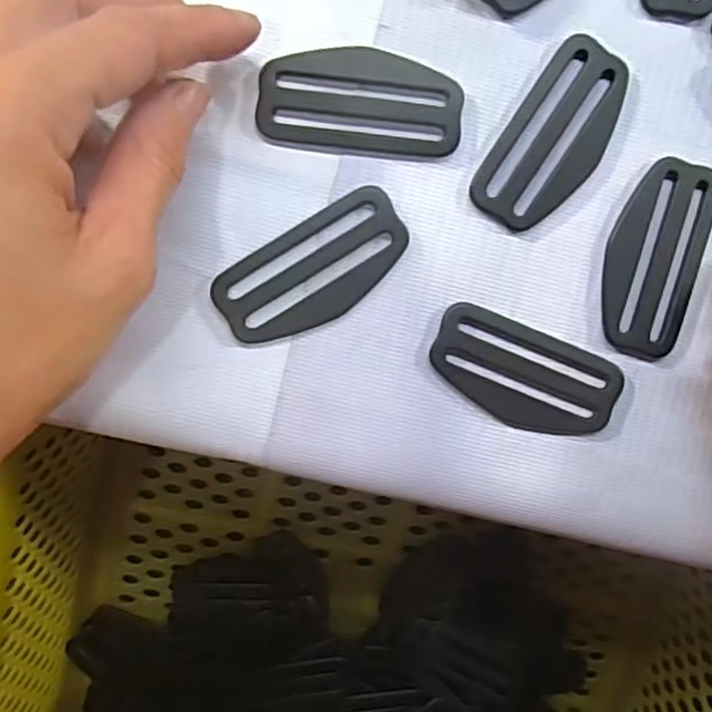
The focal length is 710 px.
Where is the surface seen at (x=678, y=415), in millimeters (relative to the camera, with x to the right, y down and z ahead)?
(101, 19, 220)

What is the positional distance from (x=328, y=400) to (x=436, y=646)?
0.760 ft

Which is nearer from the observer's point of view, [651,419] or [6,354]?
[6,354]

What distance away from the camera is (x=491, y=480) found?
0.223 meters

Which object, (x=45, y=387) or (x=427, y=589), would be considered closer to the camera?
(x=45, y=387)

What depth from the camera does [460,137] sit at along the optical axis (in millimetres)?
212

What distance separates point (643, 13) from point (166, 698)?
0.393 m

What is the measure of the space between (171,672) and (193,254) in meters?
0.277

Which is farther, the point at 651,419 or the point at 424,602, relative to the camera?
the point at 424,602

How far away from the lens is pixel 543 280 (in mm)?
217

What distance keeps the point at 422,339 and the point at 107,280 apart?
0.307 ft

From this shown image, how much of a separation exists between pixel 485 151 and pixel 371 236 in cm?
4.3

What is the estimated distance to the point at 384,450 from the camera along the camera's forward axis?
0.221m

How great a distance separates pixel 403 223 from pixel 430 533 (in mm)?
214

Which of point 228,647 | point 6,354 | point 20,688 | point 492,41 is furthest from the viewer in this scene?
point 228,647

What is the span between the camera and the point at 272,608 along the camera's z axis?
389 millimetres

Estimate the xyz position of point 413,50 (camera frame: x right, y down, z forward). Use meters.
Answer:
(0.017, -0.091, 0.211)

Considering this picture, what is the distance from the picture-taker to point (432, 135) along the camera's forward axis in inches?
8.31

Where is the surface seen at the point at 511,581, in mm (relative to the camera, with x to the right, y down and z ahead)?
(84, 122, 384)

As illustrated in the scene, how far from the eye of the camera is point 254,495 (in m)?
0.372

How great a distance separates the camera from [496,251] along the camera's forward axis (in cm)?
21.5

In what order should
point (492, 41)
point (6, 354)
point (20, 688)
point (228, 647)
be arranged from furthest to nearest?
point (228, 647)
point (20, 688)
point (492, 41)
point (6, 354)

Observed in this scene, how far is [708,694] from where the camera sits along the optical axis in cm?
34.9
